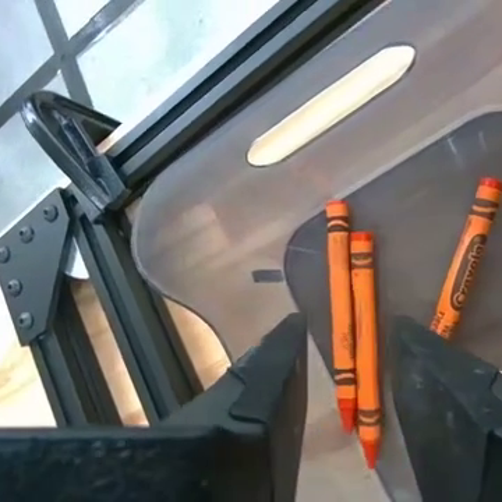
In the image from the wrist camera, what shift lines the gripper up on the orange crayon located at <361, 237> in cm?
Shift it 1.1 cm to the right and 0.1 cm up.

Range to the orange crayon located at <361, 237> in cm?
Close to 17.9 cm.

